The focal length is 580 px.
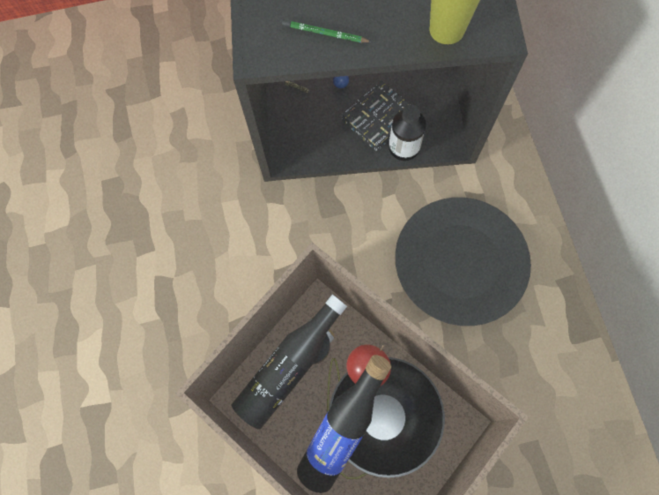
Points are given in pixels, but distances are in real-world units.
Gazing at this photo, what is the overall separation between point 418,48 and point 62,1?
2.820ft

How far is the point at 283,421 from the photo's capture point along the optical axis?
974 mm

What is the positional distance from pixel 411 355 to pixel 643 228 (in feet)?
1.60

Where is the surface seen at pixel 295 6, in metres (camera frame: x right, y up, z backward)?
(-0.049, 0.348, -0.837)

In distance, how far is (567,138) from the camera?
4.140ft

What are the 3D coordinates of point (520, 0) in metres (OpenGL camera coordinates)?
(0.438, 0.567, -1.334)

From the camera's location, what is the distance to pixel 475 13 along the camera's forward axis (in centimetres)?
82.6

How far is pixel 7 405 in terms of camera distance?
99.4cm

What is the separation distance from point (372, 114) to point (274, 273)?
0.36 metres

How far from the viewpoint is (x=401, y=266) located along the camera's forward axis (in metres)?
1.04

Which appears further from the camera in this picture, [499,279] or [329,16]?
[499,279]

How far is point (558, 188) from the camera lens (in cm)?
135.9

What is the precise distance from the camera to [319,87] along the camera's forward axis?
116.4 centimetres

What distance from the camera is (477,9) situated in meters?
0.83

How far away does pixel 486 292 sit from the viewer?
103.4 centimetres

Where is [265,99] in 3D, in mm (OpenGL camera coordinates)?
(-126, 291, -1136)

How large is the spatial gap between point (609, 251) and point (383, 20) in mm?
706

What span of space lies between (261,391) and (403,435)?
10.07 inches

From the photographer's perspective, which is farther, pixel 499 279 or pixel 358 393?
pixel 499 279

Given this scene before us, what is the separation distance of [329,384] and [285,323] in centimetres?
13.1
